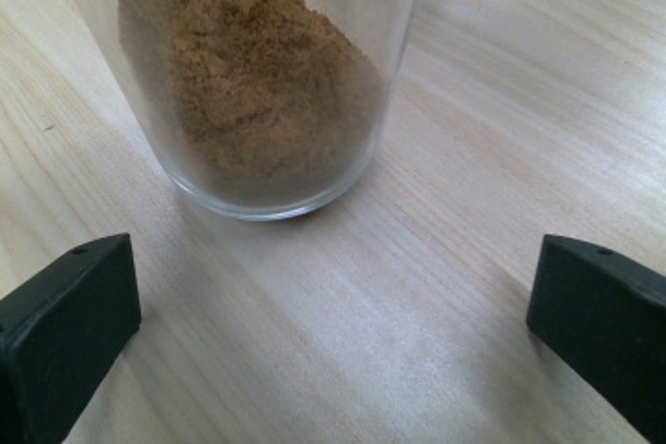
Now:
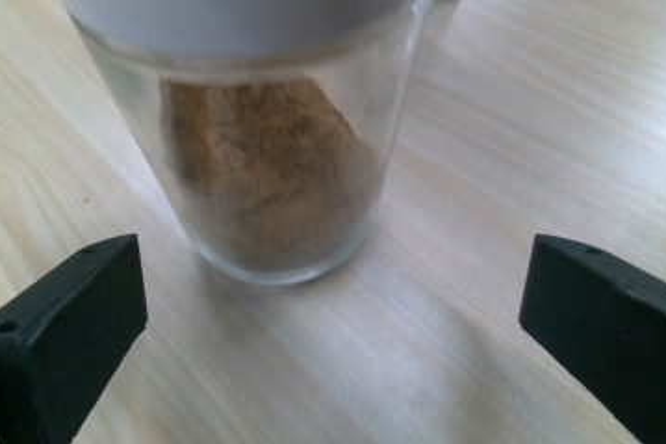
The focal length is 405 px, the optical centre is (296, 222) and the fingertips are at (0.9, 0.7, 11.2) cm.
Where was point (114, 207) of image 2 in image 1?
[81, 135]
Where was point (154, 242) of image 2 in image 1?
[126, 175]
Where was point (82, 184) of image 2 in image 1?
[46, 110]
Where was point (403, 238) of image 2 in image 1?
[406, 179]
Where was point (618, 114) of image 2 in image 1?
[652, 53]
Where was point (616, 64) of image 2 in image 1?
out of view
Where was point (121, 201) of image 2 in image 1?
[89, 129]
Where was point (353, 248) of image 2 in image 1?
[348, 184]
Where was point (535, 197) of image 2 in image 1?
[554, 140]
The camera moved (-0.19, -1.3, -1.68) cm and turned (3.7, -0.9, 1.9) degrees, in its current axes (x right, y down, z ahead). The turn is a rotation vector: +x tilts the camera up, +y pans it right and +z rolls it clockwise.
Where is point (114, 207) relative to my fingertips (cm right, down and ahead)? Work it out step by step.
Match in image 1: (81, 135)
Lens distortion: small
Without the rotation = (81, 135) rotated by (-3.7, 0.9, -1.9) degrees = (89, 170)
Shift in y = 170 - 207 = -37 px
Pixels from centre = 170 - 222 = -52 px
Depth = (focal length × move down - pixels from centre × move ahead) / shift = (405 × (-1.3) - (-52) × (-1.68)) / (-37) = (-526.5 - 87.36) / (-37) = -613.86 / (-37) = 16.6 cm
Right of the camera = (x - centre x) × depth / focal length = (114 - 296) × 16.6 / 405 = -7.5 cm
Down from the camera = (y - centre y) × depth / focal length = (207 - 222) × 16.6 / 405 = -0.6 cm
Offset = (right, down, depth) - fingertips = (-7.5, -0.6, 16.6) - (0.9, 0.7, 11.2) = (-8.4, -1.3, 5.4) cm
Between the fingers? no
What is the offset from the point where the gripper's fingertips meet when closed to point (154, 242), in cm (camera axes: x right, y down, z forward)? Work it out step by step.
Match in image 1: (126, 175)
Lens distortion: small
Without the rotation = (126, 175) rotated by (-3.7, 0.9, -1.9) degrees = (133, 207)
Shift in y = 207 - 242 = -35 px
Pixels from centre = 207 - 222 = -15 px
Depth = (focal length × move down - pixels from centre × move ahead) / shift = (405 × (-1.3) - (-15) × (-1.68)) / (-35) = (-526.5 - 25.2) / (-35) = -551.7 / (-35) = 15.8 cm
Right of the camera = (x - centre x) × depth / focal length = (154 - 296) × 15.8 / 405 = -5.5 cm
Down from the camera = (y - centre y) × depth / focal length = (242 - 222) × 15.8 / 405 = 0.8 cm
Offset = (right, down, depth) - fingertips = (-5.5, 0.8, 15.8) - (0.9, 0.7, 11.2) = (-6.4, 0.1, 4.6) cm
Between the fingers? no
